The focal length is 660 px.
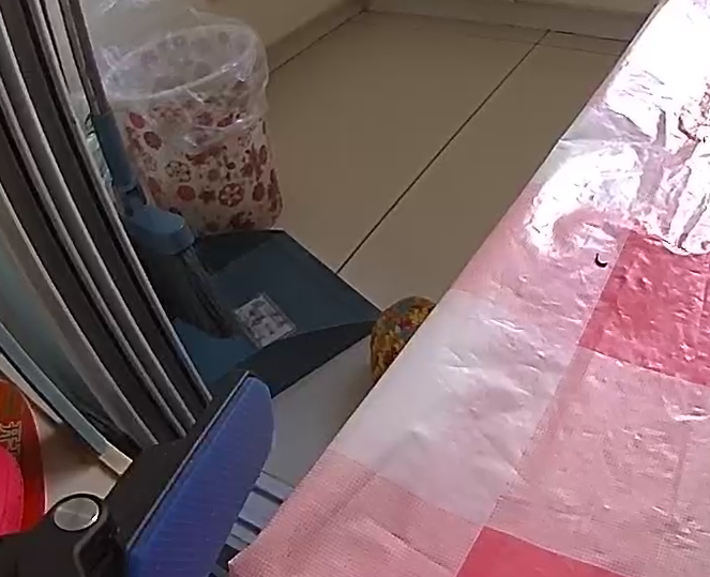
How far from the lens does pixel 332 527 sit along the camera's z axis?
13.7 cm

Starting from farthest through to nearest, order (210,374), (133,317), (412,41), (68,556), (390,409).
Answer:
1. (412,41)
2. (210,374)
3. (133,317)
4. (390,409)
5. (68,556)

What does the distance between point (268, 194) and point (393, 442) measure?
2.659 feet

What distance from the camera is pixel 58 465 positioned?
0.921ft

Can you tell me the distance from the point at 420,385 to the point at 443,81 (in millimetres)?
1117

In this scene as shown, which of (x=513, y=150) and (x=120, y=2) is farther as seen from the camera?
(x=513, y=150)

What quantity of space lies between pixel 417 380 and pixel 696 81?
19.6 centimetres

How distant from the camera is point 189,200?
860mm

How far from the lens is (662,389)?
151mm

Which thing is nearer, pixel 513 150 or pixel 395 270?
pixel 395 270

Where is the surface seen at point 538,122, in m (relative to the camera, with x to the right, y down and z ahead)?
(0.301, -0.276, 1.041)

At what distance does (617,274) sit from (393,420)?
8.0 cm

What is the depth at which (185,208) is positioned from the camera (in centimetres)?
86.7

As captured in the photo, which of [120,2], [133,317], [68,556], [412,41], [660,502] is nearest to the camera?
[68,556]

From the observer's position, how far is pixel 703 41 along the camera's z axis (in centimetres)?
27.6

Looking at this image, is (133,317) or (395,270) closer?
(133,317)

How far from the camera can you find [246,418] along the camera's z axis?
0.355 feet

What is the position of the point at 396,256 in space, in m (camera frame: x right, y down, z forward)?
(0.056, -0.043, 0.879)

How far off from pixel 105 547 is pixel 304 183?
3.213 feet

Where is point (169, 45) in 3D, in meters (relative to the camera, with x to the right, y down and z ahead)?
(-0.284, -0.337, 0.892)

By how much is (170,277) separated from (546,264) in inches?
18.10

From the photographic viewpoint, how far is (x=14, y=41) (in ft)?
1.09

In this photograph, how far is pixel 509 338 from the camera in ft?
0.55
